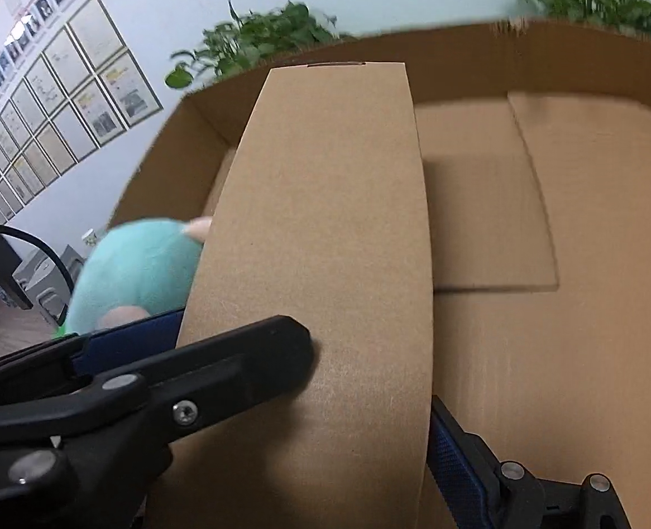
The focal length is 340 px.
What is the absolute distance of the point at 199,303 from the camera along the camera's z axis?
111 millimetres

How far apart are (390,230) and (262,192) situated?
51 mm

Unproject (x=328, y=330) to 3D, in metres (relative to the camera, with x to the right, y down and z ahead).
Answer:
(0.001, 0.019, 0.101)

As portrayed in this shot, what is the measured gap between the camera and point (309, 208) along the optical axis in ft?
0.410

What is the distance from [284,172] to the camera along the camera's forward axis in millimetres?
136

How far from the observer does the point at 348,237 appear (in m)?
0.117

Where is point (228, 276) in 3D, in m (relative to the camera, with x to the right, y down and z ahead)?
(-0.033, 0.004, 0.115)

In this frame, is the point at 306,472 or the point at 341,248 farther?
the point at 341,248

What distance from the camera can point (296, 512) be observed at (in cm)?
7.6

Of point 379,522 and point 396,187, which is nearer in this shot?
point 379,522

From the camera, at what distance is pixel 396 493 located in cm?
7.6

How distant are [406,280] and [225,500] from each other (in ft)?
0.281

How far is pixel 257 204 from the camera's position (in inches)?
5.07

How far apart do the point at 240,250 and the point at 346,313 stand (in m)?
0.044

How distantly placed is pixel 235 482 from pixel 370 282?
0.073 m

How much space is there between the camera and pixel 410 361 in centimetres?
9.4

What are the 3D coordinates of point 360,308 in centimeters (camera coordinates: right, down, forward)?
(1.1, 1.3, 10.4)

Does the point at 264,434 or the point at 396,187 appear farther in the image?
the point at 396,187

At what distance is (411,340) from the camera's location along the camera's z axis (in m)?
0.097

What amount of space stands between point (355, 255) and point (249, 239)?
0.125 ft
